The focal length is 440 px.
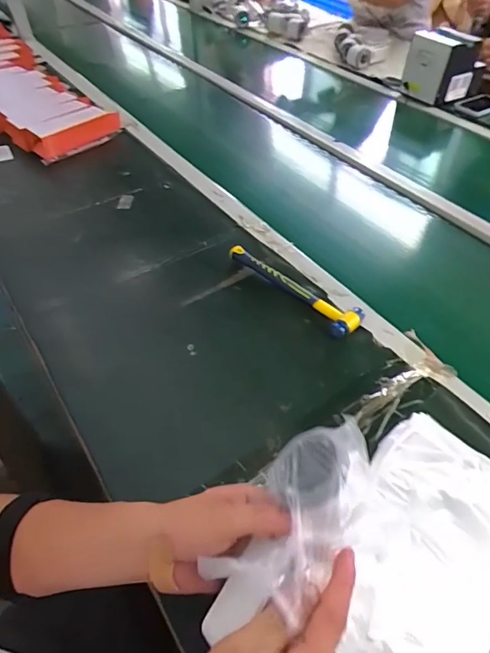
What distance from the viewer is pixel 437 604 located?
0.36 meters

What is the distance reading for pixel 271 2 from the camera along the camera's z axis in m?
1.58

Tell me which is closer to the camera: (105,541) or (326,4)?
(105,541)

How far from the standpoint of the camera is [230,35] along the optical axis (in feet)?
5.66

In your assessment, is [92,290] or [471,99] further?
[471,99]

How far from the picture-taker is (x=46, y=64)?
1.35 metres

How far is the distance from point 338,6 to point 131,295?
213.7 cm

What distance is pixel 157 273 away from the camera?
2.399 feet

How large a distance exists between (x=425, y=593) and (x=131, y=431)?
36.3 centimetres

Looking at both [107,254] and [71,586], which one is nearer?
[71,586]

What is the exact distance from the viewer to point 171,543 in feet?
1.05

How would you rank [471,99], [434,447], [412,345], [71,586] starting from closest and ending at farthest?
[71,586]
[434,447]
[412,345]
[471,99]

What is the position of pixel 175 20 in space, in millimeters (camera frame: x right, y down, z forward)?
(-303, -1326, 1911)

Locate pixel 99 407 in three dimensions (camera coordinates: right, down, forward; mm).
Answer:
(-188, 106, 572)

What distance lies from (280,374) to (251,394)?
48mm

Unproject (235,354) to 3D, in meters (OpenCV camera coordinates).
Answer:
(-0.014, 0.039, 0.616)

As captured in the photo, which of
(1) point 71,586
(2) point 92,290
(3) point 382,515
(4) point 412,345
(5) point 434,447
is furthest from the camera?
(2) point 92,290

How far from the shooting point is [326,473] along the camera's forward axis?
0.31 metres

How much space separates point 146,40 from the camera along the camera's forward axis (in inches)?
59.82

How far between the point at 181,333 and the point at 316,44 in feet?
4.66

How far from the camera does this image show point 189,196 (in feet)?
2.92

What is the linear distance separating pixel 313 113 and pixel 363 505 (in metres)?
1.65

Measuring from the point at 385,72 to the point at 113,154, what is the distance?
0.89m
